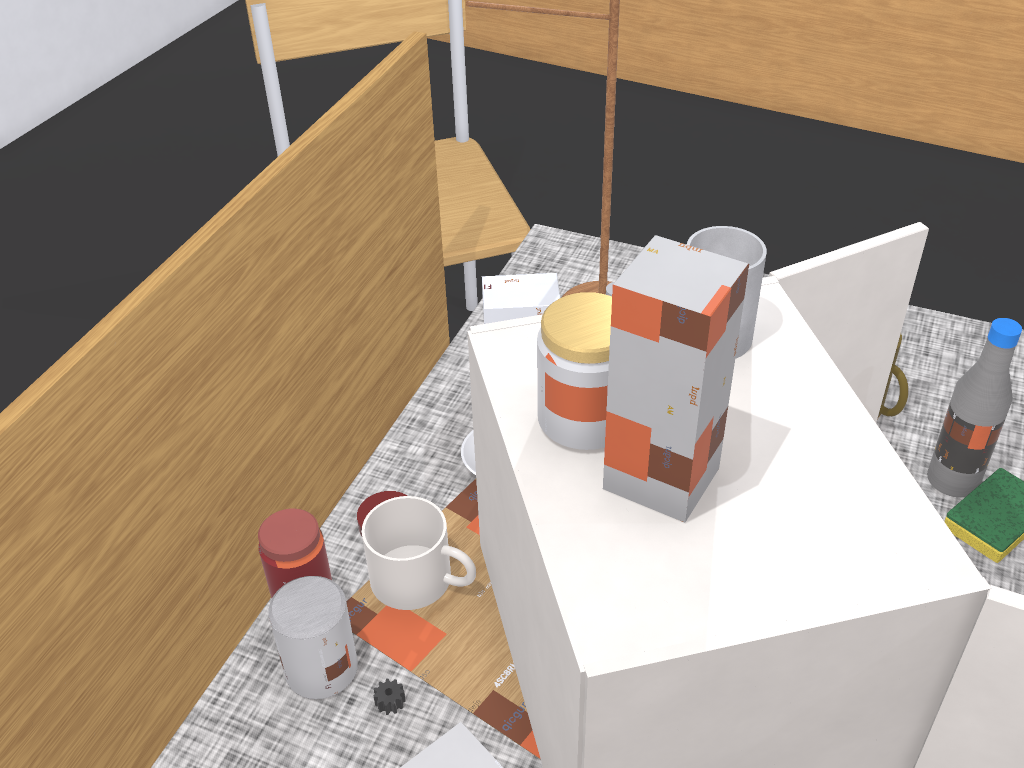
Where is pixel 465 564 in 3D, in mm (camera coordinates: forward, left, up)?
(1172, 48, -188)

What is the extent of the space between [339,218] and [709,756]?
2.940 ft

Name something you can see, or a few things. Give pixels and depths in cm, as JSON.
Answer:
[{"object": "gear", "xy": [389, 696], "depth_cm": 110.9}, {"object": "mug", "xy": [408, 538], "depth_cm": 125.8}]

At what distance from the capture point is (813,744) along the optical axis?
0.922 m

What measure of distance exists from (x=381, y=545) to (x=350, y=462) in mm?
511

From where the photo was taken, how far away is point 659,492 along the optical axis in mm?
873

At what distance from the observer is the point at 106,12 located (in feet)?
11.695

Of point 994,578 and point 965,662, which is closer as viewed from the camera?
point 965,662

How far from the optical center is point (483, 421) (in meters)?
1.059

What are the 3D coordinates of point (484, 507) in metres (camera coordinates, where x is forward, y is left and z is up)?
(1.169, 0.029, -0.128)

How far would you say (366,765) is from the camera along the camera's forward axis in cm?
107.3

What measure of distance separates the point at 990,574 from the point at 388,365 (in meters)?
0.937

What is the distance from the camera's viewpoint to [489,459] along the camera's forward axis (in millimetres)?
1064

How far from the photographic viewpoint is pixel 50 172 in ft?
10.640

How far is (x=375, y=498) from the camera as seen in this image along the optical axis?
1.301 metres

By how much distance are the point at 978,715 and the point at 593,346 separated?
431mm

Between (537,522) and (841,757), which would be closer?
(537,522)

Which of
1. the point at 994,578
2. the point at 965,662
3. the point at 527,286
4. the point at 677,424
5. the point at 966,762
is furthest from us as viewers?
the point at 527,286
